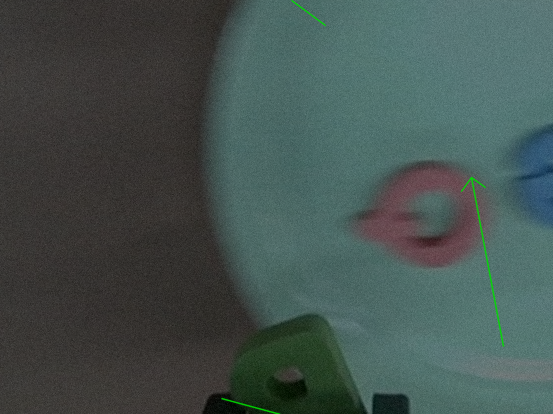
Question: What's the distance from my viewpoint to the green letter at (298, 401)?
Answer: 0.151 metres

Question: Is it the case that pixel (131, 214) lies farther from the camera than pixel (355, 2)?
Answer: yes

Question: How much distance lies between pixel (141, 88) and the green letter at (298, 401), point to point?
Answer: 0.114 metres

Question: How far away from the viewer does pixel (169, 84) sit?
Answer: 0.227 metres

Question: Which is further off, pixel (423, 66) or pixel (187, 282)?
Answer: pixel (187, 282)

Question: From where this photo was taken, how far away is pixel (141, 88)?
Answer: 0.228 metres

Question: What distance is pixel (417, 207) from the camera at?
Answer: 0.226 metres

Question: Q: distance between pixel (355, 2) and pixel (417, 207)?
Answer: 0.063 metres

